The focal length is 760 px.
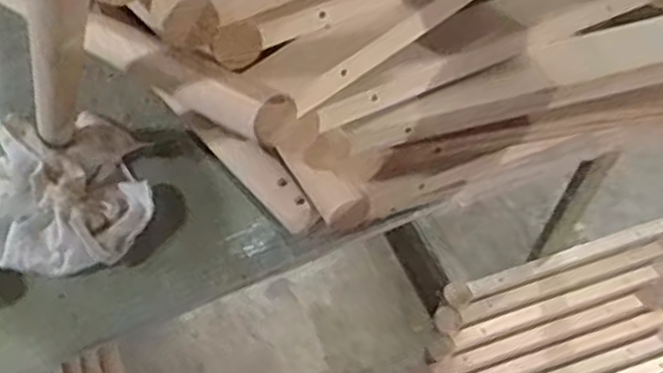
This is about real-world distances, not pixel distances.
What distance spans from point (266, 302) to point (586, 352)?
0.639 meters

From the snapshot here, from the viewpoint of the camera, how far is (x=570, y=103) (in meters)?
0.619

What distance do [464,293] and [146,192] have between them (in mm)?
553

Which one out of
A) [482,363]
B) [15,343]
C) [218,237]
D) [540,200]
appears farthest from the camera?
[540,200]

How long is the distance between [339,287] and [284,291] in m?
0.111

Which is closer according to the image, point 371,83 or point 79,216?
point 371,83

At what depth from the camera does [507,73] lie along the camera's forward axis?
0.621 meters

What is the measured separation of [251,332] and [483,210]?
1.768ft

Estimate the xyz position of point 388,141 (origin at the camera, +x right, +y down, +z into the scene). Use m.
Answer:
(0.043, -0.035, 0.599)

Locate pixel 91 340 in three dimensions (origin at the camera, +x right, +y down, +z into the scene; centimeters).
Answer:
(-21.6, 13.9, 65.9)

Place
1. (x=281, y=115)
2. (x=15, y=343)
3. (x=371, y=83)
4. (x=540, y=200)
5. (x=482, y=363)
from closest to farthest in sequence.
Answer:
(x=281, y=115), (x=371, y=83), (x=15, y=343), (x=482, y=363), (x=540, y=200)

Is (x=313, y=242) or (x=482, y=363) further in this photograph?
(x=482, y=363)

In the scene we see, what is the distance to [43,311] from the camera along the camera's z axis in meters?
0.659

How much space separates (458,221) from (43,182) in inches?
41.05

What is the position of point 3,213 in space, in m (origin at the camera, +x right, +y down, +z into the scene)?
(-0.309, 0.025, 0.684)

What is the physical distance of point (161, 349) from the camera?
57.59 inches

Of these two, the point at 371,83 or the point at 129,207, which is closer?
the point at 371,83

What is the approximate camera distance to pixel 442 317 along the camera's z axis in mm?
1080

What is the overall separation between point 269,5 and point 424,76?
0.132 m

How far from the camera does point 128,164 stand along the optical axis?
2.425ft

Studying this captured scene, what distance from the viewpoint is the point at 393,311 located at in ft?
5.032

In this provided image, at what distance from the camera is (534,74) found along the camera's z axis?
24.39 inches

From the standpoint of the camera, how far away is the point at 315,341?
1.475 m
